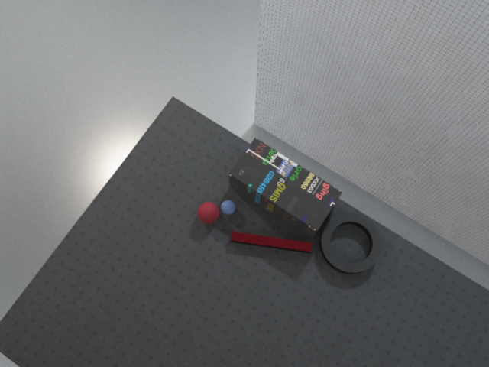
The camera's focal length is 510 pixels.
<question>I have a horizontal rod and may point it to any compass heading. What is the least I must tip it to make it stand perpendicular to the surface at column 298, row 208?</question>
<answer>90°.</answer>
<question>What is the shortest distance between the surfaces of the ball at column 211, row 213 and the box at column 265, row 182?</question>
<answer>5.0 cm.</answer>
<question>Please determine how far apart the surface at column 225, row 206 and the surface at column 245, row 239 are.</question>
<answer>7.0 cm.</answer>
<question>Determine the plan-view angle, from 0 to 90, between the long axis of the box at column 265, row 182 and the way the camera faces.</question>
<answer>56°.</answer>
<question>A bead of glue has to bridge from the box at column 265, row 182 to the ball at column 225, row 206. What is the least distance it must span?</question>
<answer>2.6 cm.</answer>
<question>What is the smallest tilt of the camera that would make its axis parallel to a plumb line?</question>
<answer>17°.</answer>
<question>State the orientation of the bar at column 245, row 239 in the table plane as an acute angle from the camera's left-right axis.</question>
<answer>8°.</answer>
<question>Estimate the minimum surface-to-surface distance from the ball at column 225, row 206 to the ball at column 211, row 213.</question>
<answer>0.5 cm.</answer>
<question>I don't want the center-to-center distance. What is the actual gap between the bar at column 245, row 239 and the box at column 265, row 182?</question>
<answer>1.1 cm.</answer>
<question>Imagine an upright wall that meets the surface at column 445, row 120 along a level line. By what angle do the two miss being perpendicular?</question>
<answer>90°.</answer>
